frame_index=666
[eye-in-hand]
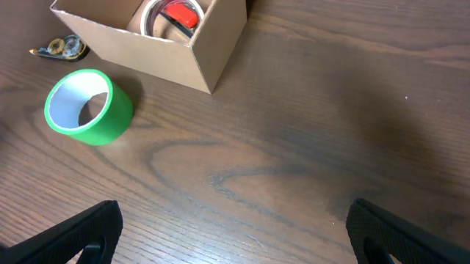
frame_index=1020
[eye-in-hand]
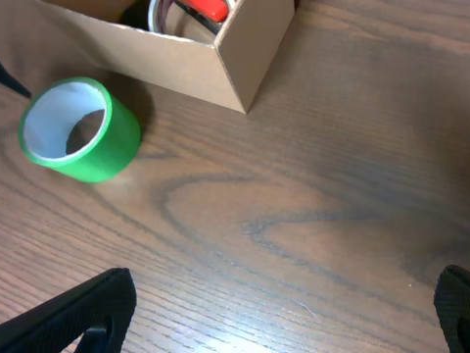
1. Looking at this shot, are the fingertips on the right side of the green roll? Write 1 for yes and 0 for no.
1
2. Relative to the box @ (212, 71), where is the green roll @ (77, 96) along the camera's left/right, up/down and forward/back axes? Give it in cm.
left by 14.1 cm, down by 0.8 cm, forward by 4.5 cm
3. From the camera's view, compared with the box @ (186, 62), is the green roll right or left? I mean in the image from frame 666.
left
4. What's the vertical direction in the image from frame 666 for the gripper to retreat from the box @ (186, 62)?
down
